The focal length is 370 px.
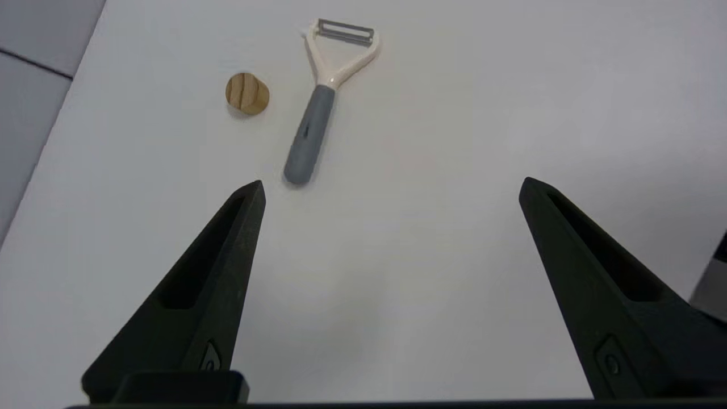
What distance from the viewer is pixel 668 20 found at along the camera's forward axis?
0.273 m

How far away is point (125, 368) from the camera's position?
0.064 meters

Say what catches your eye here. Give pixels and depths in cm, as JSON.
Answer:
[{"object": "peeler", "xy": [324, 97], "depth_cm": 30.5}, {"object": "cylinder", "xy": [247, 94], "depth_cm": 31.4}]

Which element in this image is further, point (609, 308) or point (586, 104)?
point (586, 104)

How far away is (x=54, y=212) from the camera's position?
0.376m

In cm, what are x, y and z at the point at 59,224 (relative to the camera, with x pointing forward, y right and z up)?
(37.4, -32.0, -1.5)

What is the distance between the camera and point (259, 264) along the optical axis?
331mm

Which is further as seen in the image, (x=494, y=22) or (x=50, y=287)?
(x=50, y=287)

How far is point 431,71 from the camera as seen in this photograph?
30.6cm

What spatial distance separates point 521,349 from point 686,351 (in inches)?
9.58

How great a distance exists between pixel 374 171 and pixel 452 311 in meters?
0.133

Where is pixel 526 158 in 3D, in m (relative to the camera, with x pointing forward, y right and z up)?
(0.290, 0.125, 0.040)

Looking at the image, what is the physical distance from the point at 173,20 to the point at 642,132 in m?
0.427

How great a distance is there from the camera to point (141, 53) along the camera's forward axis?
0.363m

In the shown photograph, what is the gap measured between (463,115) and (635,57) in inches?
5.24

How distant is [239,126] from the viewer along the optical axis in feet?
1.114

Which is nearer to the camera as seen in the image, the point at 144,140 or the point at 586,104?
the point at 586,104

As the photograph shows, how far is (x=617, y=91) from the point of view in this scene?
0.912ft
